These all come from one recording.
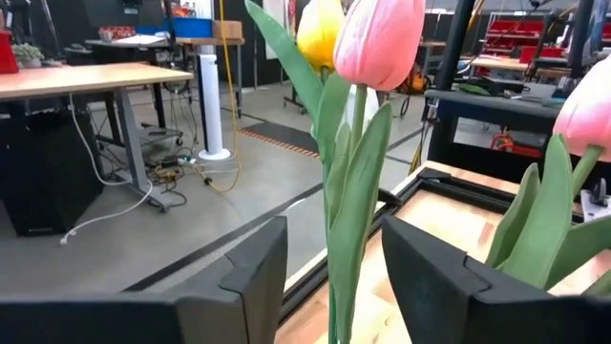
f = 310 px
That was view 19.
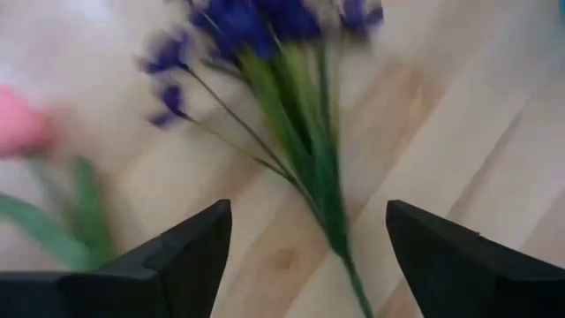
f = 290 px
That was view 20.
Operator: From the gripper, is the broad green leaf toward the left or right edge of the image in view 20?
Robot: left
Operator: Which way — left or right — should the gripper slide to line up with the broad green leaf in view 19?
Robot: right
